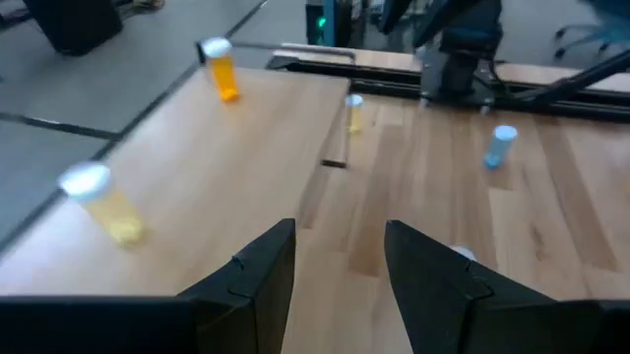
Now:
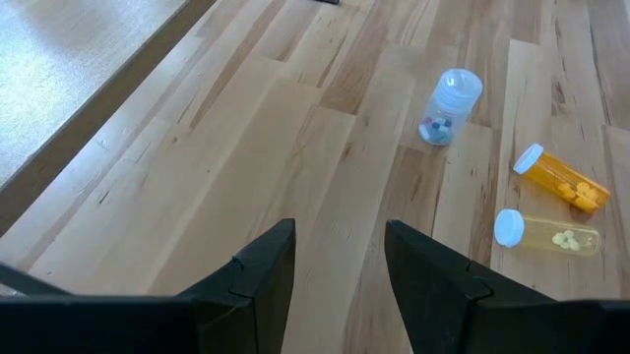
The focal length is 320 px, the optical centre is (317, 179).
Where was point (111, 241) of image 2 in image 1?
out of view
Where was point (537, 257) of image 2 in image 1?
out of view
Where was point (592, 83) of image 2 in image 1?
[561, 224]
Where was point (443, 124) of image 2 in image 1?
hidden
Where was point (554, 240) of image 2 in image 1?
out of view
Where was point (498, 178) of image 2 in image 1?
hidden
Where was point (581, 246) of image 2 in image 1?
out of view
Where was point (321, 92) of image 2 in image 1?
[345, 258]
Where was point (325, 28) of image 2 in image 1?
[339, 192]
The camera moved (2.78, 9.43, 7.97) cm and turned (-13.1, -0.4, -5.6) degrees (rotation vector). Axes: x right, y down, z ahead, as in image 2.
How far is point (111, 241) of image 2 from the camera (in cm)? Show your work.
Match in image 1: out of view, so can't triangulate
Estimated depth ≈ 23.9 cm
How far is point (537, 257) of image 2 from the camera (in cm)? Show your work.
Match in image 1: out of view, so can't triangulate
Estimated depth ≈ 23.6 cm
